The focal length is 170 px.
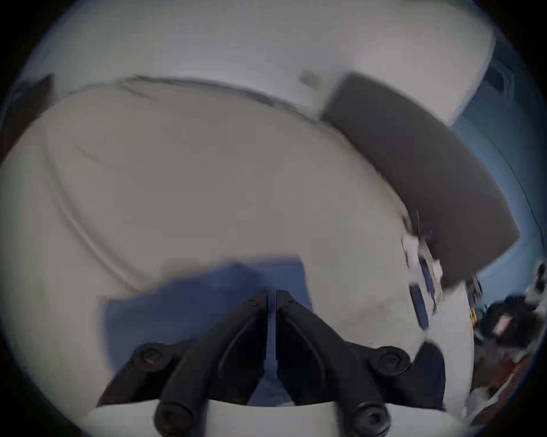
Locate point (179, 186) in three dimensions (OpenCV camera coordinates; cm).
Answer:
(-15.2, -5.2, 23.6)

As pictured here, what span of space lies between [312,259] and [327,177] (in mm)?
289

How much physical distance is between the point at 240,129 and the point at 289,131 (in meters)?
0.237

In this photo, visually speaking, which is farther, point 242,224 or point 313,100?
point 313,100

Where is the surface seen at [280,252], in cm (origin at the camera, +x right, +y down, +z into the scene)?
(0.9, 5.0, 23.6)

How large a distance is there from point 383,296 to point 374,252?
4.16 inches

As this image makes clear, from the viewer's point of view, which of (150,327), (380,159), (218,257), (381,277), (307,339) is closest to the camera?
(307,339)

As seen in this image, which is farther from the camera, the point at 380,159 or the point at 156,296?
the point at 380,159

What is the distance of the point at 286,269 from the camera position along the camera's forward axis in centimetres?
22.1

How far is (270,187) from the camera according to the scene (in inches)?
12.70

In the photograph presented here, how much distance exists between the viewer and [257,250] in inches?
8.82

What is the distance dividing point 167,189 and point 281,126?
1.759 ft

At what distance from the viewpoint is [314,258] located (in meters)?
0.255

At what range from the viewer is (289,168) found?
400 mm

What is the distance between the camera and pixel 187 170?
0.265 m

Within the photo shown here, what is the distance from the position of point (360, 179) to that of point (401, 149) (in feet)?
1.361

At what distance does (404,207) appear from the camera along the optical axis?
0.639m

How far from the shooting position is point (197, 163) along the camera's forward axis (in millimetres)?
286

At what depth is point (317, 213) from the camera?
0.330 metres

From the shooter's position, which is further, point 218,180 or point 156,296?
point 218,180

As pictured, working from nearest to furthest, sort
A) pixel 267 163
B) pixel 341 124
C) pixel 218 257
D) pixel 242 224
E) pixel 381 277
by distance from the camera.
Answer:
pixel 218 257, pixel 242 224, pixel 381 277, pixel 267 163, pixel 341 124

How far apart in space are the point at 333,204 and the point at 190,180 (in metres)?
0.309

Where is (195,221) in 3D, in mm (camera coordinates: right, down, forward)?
(-107, 4, 213)
